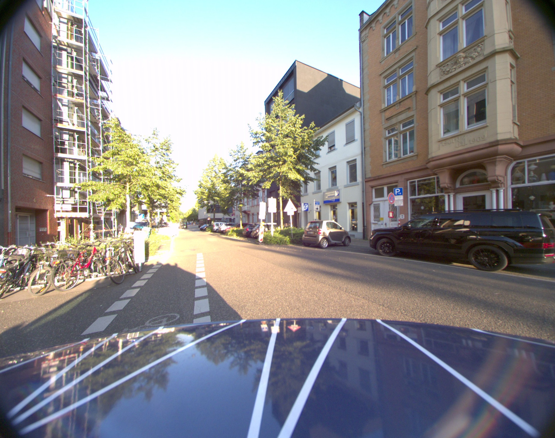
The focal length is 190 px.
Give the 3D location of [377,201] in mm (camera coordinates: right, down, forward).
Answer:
(7086, -1430, 13915)

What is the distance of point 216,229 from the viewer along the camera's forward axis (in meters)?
32.8

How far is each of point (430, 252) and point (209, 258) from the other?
8553 mm

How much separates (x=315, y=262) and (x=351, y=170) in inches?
443

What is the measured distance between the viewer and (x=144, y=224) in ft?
73.7

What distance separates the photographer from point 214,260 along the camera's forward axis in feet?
27.5

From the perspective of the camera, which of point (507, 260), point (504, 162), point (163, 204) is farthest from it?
point (163, 204)

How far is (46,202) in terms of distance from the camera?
12933 millimetres

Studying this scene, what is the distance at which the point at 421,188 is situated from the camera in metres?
12.6

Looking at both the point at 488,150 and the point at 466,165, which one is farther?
the point at 466,165

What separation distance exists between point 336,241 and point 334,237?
0.77 ft

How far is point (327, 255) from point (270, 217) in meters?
20.4

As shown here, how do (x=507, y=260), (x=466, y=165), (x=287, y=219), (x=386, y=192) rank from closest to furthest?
(x=507, y=260) < (x=466, y=165) < (x=386, y=192) < (x=287, y=219)

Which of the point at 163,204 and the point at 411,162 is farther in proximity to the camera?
the point at 163,204

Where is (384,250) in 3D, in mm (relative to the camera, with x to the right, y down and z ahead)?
(4208, 1148, 7740)

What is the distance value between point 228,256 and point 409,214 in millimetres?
10981

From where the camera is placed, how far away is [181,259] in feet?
29.7

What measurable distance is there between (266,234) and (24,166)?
1508 cm

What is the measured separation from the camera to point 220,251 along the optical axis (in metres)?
10.9

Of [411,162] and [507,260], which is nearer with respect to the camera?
[507,260]

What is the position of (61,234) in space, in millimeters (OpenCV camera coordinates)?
(-16732, 1017, 15020)

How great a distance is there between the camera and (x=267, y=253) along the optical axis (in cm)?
987

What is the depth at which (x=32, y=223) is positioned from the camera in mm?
12604
